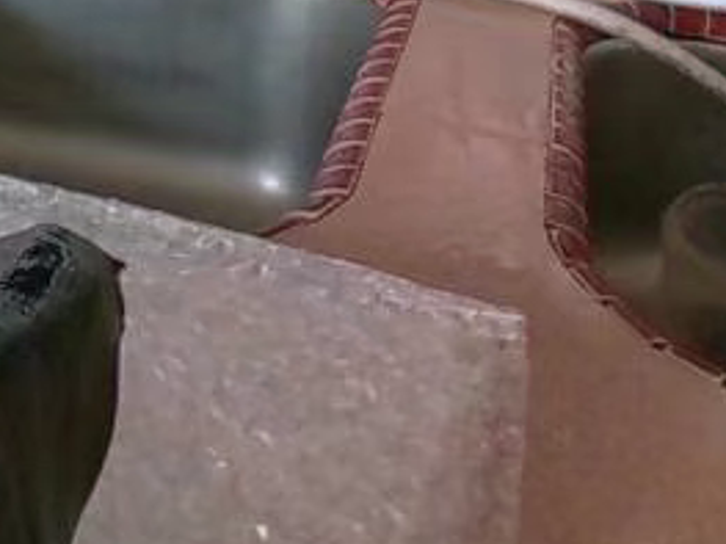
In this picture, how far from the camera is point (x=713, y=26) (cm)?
56.6 centimeters
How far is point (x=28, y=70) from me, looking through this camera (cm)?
62.9 centimeters
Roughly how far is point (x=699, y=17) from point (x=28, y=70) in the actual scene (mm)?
374 millimeters
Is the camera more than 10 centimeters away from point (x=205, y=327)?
yes
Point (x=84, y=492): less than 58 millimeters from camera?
no
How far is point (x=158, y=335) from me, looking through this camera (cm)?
23.8 centimeters
